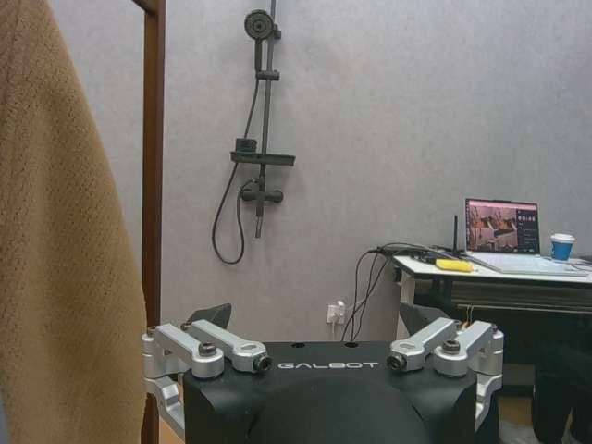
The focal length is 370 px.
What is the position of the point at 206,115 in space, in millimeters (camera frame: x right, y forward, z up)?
(-412, 1650, 504)

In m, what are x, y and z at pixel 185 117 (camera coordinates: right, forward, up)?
(-0.508, 1.648, 0.492)

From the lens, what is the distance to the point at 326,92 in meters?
1.659

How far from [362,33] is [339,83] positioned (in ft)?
0.797

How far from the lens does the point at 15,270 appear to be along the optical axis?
0.267 m

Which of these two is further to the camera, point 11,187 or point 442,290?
point 442,290

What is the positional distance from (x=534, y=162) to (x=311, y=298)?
4.100 ft

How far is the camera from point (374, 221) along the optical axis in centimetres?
173.4

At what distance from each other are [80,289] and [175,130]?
4.831 feet

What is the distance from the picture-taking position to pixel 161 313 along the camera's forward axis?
1.742 meters

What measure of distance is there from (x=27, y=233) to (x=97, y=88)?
5.359 ft

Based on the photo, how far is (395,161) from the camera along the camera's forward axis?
1.706m

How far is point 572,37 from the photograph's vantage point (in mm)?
1670

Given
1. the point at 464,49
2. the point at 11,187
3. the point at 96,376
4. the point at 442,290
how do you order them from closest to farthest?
the point at 11,187, the point at 96,376, the point at 442,290, the point at 464,49

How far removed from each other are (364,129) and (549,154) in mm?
902

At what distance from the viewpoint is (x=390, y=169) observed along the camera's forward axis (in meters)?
1.710

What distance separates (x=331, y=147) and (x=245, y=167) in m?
0.407

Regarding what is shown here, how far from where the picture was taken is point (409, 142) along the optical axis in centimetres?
169.8

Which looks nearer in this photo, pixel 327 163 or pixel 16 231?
pixel 16 231

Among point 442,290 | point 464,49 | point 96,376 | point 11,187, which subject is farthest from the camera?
point 464,49

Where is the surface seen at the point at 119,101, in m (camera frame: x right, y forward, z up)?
(-0.800, 1.629, 0.563)

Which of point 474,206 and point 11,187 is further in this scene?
point 474,206

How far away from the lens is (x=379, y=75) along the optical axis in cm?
165.9
